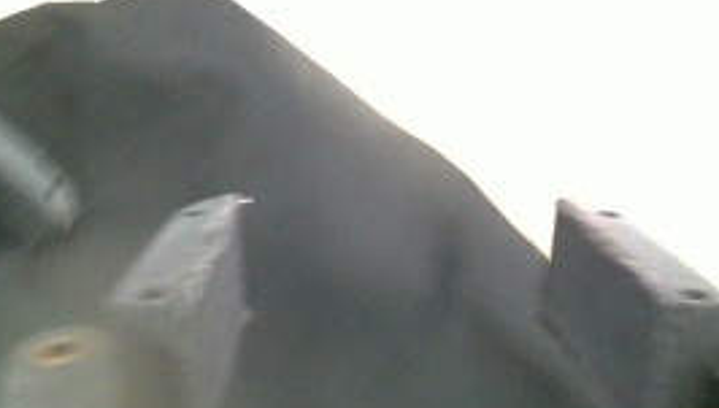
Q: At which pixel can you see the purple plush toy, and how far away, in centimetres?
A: I'd need a view that shows the purple plush toy, and this one doesn't.
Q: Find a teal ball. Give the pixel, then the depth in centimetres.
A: No teal ball in view, so I can't say.
Q: Give me the range from the camera to pixel (x=666, y=231). Answer in a sentence.
A: Measured from the camera, pixel (x=666, y=231) is 20 cm away.
Q: Give a pixel on the fabric, and its distance along the optical axis in centimetres.
A: (x=217, y=82), 23 cm
